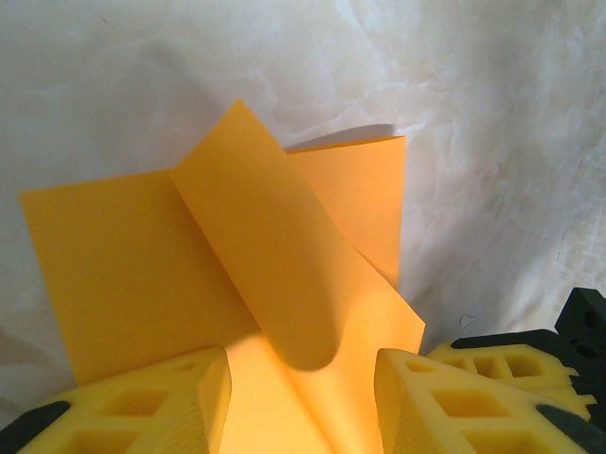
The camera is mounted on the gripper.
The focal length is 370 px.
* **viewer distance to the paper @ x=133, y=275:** 7.5 centimetres.
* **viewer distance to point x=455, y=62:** 12.7 centimetres.
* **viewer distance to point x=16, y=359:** 6.6 centimetres.
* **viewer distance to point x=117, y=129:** 6.8 centimetres.
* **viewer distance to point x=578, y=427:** 5.8 centimetres.
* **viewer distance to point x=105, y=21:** 6.3 centimetres.
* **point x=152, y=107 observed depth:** 7.1 centimetres.
